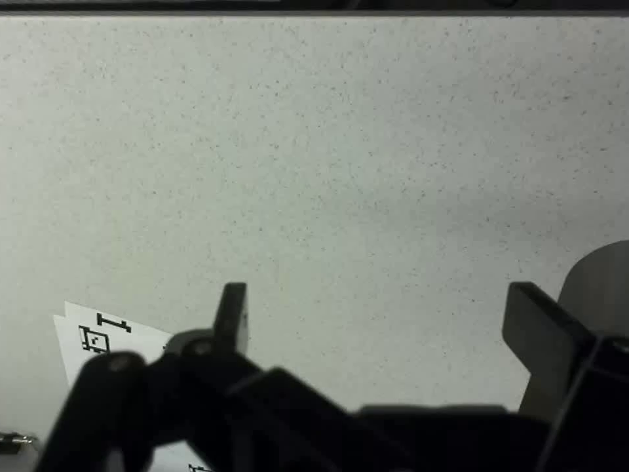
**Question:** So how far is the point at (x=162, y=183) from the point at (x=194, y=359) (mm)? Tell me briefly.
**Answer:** Just about 340 millimeters.

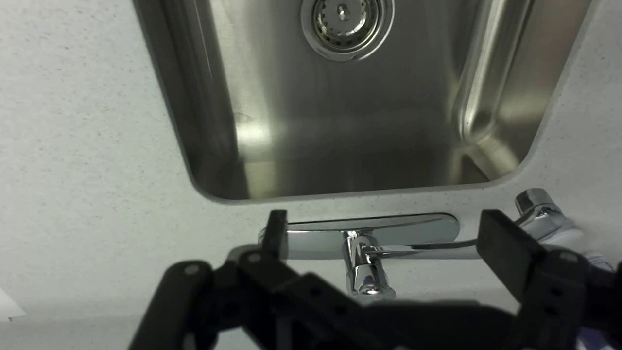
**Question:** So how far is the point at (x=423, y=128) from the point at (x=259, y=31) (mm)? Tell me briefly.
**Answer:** Just about 274 millimeters.

